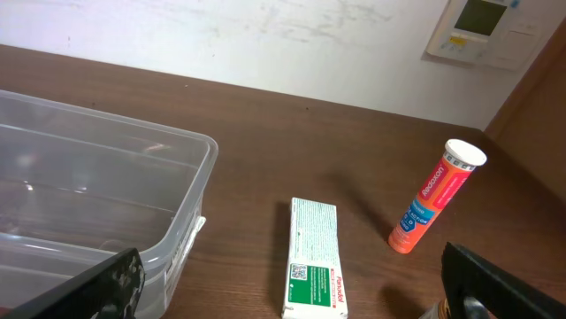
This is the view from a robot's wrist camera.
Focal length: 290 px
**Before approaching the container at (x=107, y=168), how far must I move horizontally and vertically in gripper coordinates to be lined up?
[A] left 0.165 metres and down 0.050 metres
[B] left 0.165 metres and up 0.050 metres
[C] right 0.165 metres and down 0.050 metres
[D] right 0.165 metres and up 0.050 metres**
[A] left 0.165 metres and down 0.050 metres

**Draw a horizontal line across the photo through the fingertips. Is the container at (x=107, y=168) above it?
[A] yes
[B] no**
[A] yes

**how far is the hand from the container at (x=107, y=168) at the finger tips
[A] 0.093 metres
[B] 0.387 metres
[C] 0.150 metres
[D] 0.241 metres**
[D] 0.241 metres

